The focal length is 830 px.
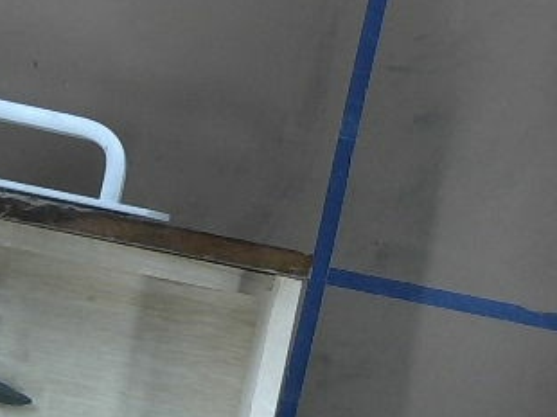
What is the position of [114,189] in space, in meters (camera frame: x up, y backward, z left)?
(0.008, -0.332, 0.066)

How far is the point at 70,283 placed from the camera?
362mm

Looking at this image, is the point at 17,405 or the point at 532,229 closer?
the point at 17,405

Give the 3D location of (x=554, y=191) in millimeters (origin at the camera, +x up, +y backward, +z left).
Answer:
(10, -477, -157)

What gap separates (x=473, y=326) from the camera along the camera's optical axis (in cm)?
48.3

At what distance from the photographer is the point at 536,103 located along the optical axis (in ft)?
1.546

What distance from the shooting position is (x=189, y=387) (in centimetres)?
36.6

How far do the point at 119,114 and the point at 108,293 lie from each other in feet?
0.434

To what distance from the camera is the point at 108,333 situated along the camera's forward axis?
1.193 feet

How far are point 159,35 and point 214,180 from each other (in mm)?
86

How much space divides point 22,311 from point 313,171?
18.2cm

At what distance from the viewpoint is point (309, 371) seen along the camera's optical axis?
481 mm

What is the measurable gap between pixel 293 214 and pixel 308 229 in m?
0.012

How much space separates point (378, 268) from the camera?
18.77 inches

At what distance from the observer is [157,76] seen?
1.502 feet

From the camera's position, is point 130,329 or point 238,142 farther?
point 238,142

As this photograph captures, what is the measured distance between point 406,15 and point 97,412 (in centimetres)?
26.6

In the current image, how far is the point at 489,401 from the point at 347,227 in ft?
0.433

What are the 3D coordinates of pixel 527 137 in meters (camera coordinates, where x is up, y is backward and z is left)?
(0.040, -0.473, -0.140)

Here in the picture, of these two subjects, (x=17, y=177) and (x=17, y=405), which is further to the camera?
(x=17, y=177)

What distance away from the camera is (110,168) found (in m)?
0.332
